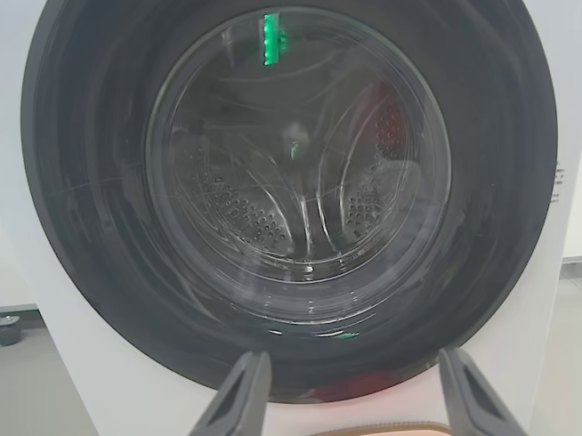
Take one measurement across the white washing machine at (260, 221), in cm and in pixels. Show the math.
Actual size ≈ 53.5 cm
Endpoints: (3, 221), (566, 221)
Apparent size = 566 - 3 = 563 px
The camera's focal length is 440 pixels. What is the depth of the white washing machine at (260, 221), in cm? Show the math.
Depth = focal length * actual size / apparent size = 440 * 53.5 / 563 = 41.8 cm
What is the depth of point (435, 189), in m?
0.436
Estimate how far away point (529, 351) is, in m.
0.525
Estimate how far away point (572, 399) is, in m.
0.746
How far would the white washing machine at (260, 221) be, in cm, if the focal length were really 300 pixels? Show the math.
Depth = focal length * actual size / apparent size = 300 * 53.5 / 563 = 28.5 cm
